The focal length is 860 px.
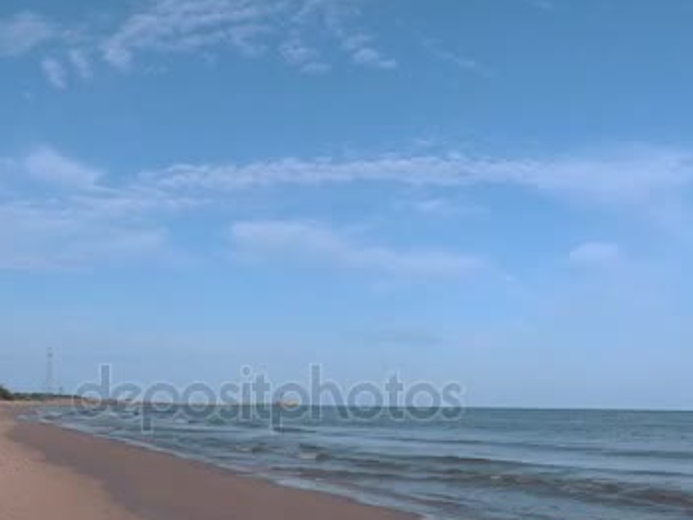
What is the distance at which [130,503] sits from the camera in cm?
1523

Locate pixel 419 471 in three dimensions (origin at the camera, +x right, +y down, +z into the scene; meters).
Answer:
(2.15, 6.28, 25.64)

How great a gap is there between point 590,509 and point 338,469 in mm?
9841

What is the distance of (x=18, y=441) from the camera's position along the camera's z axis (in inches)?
1293

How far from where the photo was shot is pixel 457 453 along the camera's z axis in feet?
115

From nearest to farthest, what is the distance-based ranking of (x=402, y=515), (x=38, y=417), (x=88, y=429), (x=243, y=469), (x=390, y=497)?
(x=402, y=515) < (x=390, y=497) < (x=243, y=469) < (x=88, y=429) < (x=38, y=417)

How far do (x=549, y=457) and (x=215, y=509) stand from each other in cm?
2235

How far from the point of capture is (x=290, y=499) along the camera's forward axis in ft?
55.6

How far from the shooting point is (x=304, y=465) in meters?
27.3

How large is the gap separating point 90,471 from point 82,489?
194 inches

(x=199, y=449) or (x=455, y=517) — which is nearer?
(x=455, y=517)

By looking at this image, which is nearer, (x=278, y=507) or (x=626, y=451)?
(x=278, y=507)

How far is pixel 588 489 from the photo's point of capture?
21.4 meters

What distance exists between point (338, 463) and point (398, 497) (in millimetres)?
10024

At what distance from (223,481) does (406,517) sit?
6.77 m

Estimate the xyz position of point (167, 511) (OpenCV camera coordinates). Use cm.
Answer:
(-305, 430, 1439)

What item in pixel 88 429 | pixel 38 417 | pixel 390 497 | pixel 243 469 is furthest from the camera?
pixel 38 417

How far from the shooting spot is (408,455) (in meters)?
32.9

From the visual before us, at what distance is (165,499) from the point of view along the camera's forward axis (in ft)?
53.1

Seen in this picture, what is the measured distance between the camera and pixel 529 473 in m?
25.7

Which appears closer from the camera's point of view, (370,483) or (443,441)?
(370,483)

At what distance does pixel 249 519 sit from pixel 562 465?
60.8 ft

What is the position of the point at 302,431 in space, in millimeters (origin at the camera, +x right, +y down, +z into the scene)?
(-2976, 11593, 57566)
